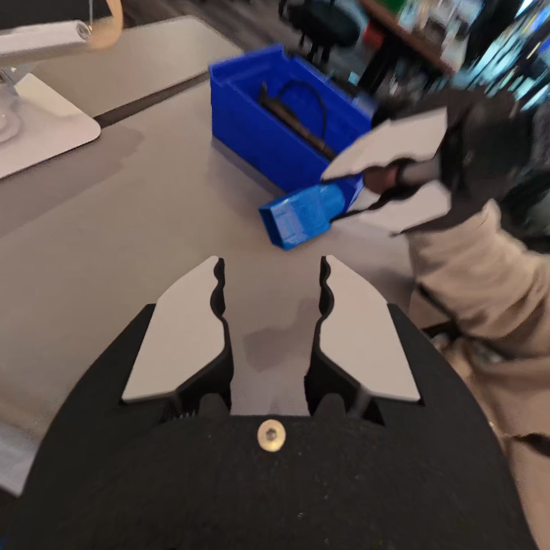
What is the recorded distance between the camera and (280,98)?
49.3 cm

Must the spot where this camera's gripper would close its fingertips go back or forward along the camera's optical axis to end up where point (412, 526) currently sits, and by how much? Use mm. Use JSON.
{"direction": "back", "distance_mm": 105}

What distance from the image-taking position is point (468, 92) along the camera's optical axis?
0.516 feet

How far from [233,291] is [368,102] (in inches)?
66.85

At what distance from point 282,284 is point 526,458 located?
37.3 centimetres

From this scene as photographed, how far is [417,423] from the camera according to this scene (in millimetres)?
54

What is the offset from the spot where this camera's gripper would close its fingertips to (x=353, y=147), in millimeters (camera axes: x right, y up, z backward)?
(56, 78, -17)

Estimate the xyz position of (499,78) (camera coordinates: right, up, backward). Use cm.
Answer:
(307.6, 269.9, -316.2)

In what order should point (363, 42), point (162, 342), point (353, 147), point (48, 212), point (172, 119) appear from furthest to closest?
point (363, 42), point (172, 119), point (48, 212), point (353, 147), point (162, 342)

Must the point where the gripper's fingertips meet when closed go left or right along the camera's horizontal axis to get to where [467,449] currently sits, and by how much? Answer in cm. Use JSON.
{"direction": "right", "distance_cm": 4.3}

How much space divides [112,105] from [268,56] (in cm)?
28.9

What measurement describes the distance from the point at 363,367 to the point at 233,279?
268 mm

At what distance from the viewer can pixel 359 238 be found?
44.6cm

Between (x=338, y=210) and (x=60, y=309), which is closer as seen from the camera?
(x=338, y=210)

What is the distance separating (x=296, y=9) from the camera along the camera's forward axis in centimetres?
148.9

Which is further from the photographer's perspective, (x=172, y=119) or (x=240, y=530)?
(x=172, y=119)

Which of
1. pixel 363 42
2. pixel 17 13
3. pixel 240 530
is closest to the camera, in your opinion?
pixel 240 530

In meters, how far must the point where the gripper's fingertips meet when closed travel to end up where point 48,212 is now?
0.305

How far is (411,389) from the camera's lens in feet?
0.202

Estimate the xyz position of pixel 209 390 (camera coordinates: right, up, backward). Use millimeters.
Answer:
(-20, -35, -69)

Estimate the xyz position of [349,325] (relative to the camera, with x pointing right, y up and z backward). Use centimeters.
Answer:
(2.6, -1.8, -8.1)

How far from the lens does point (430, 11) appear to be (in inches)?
43.73

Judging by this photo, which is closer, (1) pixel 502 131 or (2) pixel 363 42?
(1) pixel 502 131

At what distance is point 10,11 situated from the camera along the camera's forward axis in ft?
0.642

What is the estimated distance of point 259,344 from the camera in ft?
0.967

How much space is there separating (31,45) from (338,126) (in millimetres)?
453

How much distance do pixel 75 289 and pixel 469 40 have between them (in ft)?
13.702
